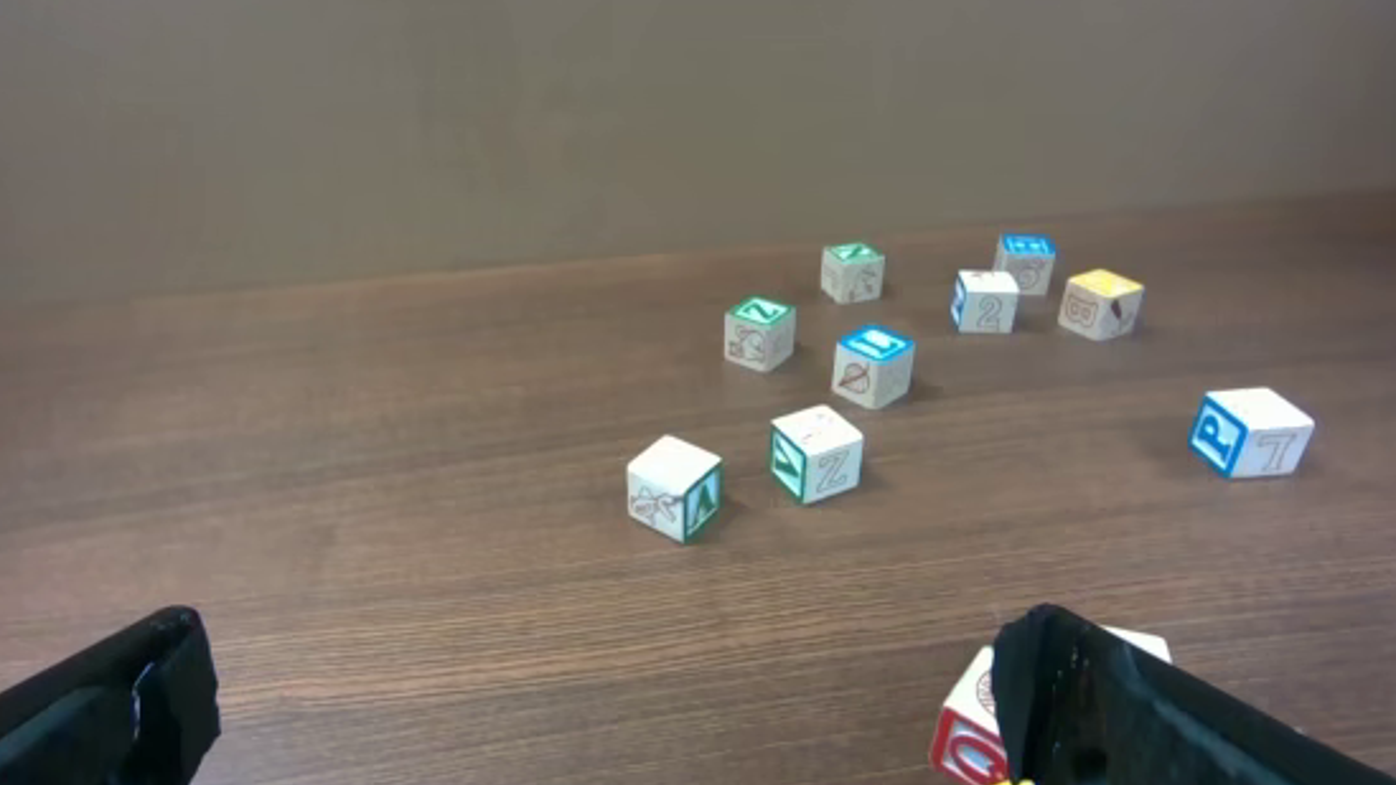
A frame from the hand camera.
Query: gripper aperture needed for the small wooden cube located at (761, 321)? Use inches.
Result: 1.5
Query: 3 inches wide hole, the airplane cube located at (812, 433) pass or not
Result: Yep
Query: Pick the farther one: the airplane cube located at (812, 433) or the small wooden cube located at (761, 321).
Result: small wooden cube
Query: Distance between the small wooden cube located at (761, 321) and the airplane cube located at (812, 433) please
Use inches.
Result: 4.3
